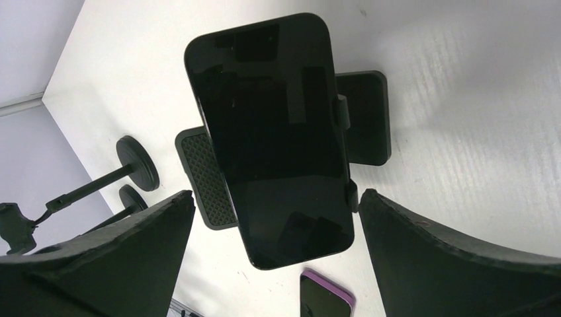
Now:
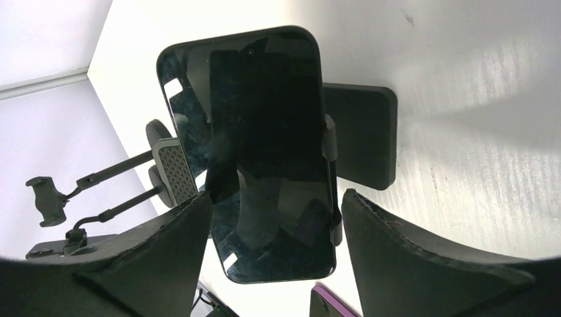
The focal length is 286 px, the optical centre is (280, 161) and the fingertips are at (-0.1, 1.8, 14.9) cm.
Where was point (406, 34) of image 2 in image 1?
[364, 24]
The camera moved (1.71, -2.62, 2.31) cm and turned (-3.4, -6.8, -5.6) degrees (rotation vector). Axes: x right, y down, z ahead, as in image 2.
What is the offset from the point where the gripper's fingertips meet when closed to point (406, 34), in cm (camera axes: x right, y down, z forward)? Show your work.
Same point in image 1: (364, 24)
Lens distortion: small
Corrected for the turn = (364, 24) rotated by (3.4, 6.8, 5.6) degrees = (421, 7)
Disparity in y = 7 - 34 = -27 px
Pixels from centre = 7 - 161 = -154 px
Depth = (focal length * move down - pixels from centre * move ahead) / disparity = (286 * (-2.62) - (-154) * 2.31) / (-27) = (-749.32 - (-355.74)) / (-27) = -393.58 / (-27) = 14.6 cm
Right of the camera = (x - centre x) * depth / focal length = (406 - 280) * 14.6 / 286 = 6.4 cm
Down from the camera = (y - centre y) * depth / focal length = (34 - 161) * 14.6 / 286 = -6.5 cm
From the fingertips = (right, down, depth) - fingertips = (6.4, -6.5, 14.6) - (-0.1, 1.8, 14.9) = (6.5, -8.3, -0.3) cm
Between the fingers? no
